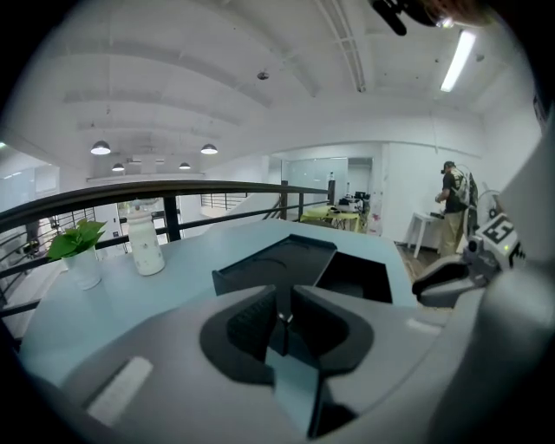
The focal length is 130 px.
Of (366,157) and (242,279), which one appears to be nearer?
(242,279)

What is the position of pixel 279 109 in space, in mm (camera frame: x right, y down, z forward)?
(-41, -3288, 3190)

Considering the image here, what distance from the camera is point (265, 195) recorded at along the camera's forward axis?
3232mm

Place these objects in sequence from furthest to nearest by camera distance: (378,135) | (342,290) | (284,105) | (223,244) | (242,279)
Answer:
(284,105) → (378,135) → (223,244) → (342,290) → (242,279)

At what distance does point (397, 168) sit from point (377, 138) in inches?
30.41

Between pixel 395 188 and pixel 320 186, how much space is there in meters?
2.958

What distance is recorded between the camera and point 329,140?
271.4cm

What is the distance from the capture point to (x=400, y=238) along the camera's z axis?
224.4 centimetres

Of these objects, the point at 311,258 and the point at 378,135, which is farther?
the point at 378,135

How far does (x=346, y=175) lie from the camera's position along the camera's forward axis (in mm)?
4368

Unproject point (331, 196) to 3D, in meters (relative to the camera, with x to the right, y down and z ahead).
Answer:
(1.179, -0.559, 2.902)

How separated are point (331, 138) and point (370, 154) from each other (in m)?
2.116

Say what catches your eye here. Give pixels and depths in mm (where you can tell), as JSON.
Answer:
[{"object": "person", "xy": [453, 202]}, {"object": "box lid", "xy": [275, 258], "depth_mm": 264}]

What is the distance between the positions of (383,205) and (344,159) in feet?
8.111

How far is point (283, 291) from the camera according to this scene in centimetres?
17.2

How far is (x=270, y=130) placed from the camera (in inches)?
137.32

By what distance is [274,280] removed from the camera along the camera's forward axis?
0.646 feet

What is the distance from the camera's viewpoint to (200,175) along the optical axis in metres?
6.135
